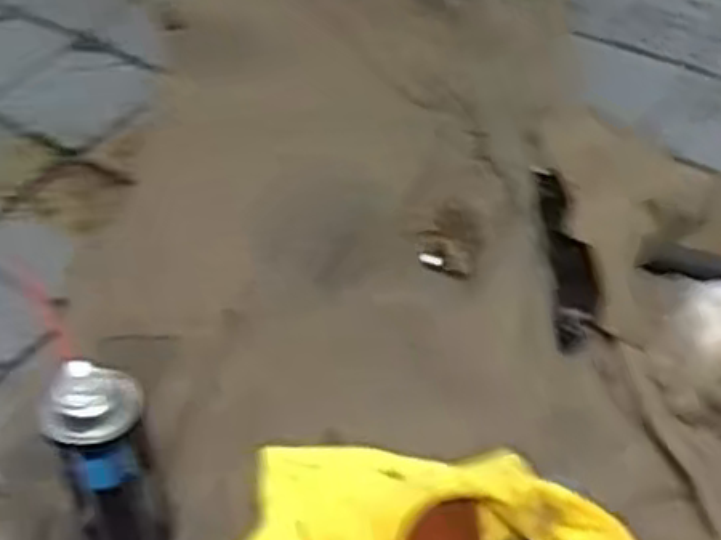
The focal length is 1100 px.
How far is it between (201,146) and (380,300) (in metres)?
0.235

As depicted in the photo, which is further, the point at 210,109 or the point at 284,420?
the point at 210,109

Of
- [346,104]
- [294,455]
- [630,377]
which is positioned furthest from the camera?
[346,104]

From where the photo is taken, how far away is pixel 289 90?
41.58 inches

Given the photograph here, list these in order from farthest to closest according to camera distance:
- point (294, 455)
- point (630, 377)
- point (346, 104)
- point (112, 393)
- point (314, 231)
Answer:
1. point (346, 104)
2. point (314, 231)
3. point (630, 377)
4. point (294, 455)
5. point (112, 393)

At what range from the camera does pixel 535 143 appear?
38.56 inches

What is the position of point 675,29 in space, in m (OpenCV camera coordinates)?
(0.349, -0.266, 1.198)

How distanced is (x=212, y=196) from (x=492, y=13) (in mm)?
362

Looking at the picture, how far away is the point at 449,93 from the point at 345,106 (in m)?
0.100

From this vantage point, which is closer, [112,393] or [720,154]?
[112,393]

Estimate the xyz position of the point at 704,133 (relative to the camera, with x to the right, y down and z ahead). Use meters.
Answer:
(0.341, -0.135, 1.077)

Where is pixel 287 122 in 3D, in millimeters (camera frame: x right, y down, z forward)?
(-68, -139, 1028)

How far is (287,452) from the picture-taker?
2.374 feet

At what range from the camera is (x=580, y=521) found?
67.2cm

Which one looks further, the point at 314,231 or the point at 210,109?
the point at 210,109

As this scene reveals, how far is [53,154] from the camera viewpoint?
1.016 meters

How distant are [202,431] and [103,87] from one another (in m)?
0.453

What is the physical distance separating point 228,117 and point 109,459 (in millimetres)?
468

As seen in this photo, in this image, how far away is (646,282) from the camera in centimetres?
89.3

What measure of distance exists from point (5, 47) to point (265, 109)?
291 millimetres

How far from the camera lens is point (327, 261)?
90.7cm

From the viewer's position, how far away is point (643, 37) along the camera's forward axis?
1.198m

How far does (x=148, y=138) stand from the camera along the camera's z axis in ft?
3.326
